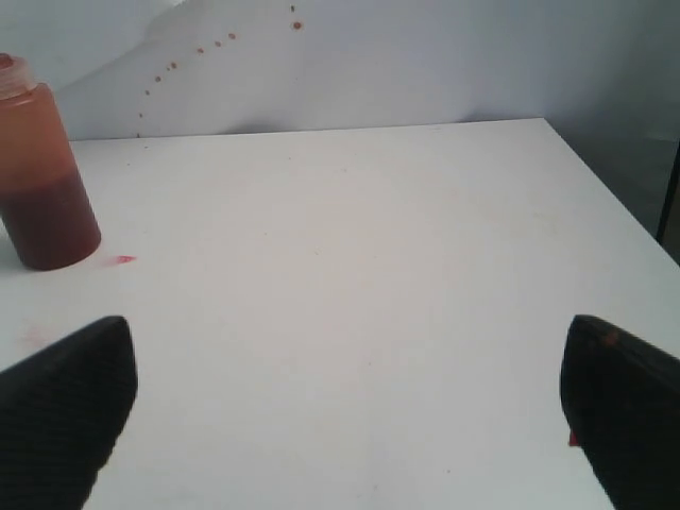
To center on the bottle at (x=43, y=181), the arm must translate left.
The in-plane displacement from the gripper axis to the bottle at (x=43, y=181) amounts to 0.238 m to the left and 0.036 m down.
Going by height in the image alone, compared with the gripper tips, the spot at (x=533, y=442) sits lower.
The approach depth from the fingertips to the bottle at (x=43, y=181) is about 0.318 m.
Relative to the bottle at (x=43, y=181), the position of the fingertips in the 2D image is lower.
